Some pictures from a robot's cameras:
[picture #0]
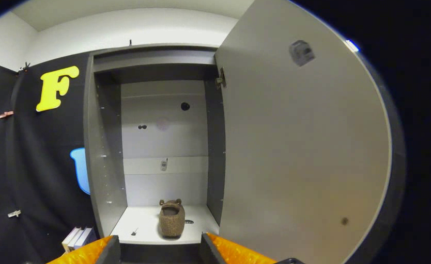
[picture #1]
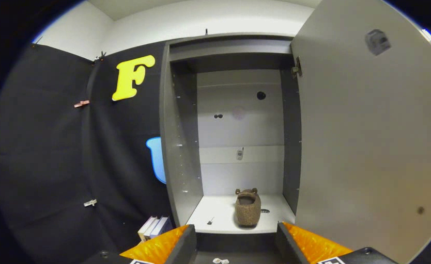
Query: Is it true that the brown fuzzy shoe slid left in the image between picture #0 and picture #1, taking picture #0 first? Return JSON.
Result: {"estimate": "no"}
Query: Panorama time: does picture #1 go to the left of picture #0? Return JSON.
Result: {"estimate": "yes"}
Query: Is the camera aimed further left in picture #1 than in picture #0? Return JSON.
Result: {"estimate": "yes"}
